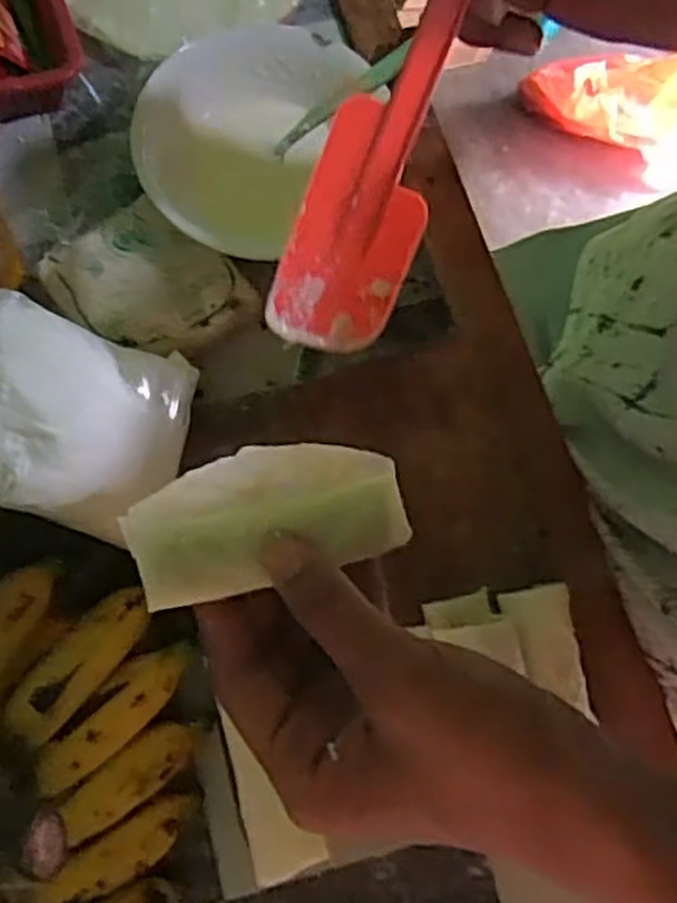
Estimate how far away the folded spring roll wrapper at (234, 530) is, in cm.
30.8
